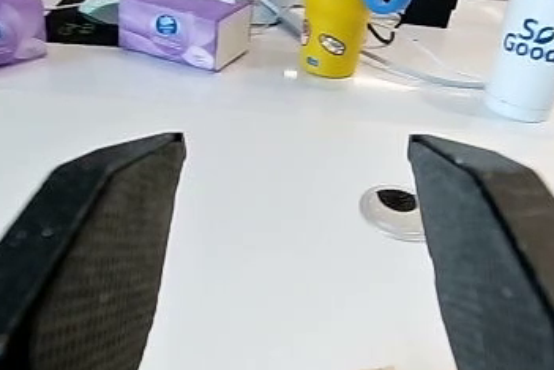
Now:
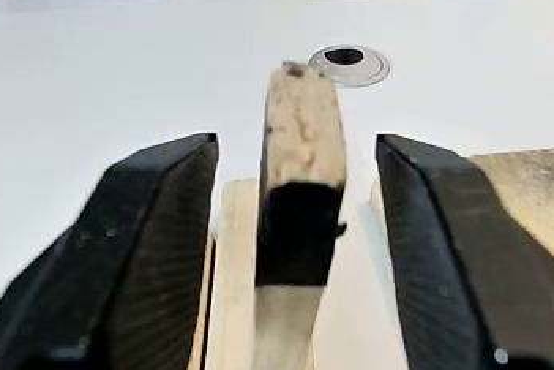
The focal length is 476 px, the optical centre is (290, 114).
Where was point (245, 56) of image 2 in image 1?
[294, 180]
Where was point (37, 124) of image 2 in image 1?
hidden
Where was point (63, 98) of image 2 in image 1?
hidden
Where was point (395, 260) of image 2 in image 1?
on the gripper
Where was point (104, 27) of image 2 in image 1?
[152, 123]
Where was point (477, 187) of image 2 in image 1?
on the gripper
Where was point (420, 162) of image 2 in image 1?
on the gripper
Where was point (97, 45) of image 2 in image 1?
hidden
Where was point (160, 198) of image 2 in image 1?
on the gripper
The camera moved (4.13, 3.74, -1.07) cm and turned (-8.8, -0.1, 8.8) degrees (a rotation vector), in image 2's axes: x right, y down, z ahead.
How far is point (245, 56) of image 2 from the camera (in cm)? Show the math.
Match in image 1: (294, 180)
Lens distortion: small
Corrected for the turn = (294, 180) rotated by (8.8, 0.1, -8.8) degrees = (299, 105)
Disparity in x = 299 - 245 = 54 px
Pixels from centre = 299 - 290 = 9 px
Depth = (focal length * move right - pixels from centre * move ahead) / disparity = (476 * 4.13 - 9 * (-1.07)) / 54 = (1965.88 - (-9.63)) / 54 = 1975.51 / 54 = 36.6 cm
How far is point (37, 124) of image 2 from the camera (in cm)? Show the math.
Match in image 1: hidden, so can't triangulate
Depth by eye ~ 29.2 cm
